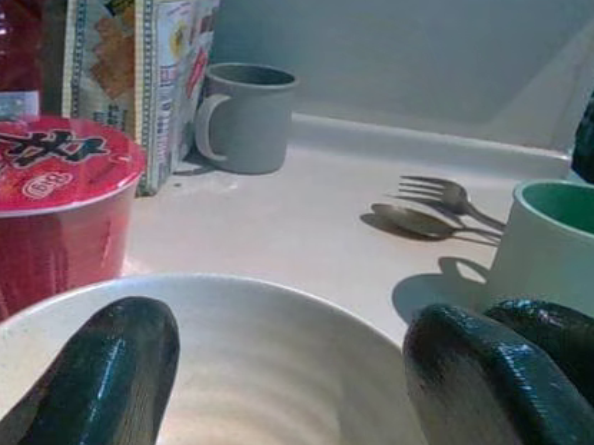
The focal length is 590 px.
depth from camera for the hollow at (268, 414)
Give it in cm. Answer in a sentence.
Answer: The hollow at (268, 414) appears at a camera distance of 22.3 cm.
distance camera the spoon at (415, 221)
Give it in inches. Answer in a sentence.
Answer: The camera sees the spoon at (415, 221) at a depth of 18.6 in.
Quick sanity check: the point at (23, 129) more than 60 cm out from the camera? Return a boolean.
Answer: False
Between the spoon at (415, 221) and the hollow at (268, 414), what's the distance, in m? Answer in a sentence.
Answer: Measured in 3D, the distance from the spoon at (415, 221) to the hollow at (268, 414) is 0.280 m.
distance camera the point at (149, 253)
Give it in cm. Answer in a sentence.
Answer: The point at (149, 253) has a depth from the camera of 38.0 cm.
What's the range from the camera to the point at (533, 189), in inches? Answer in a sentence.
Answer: Seen from the camera, the point at (533, 189) lies at a depth of 14.3 in.
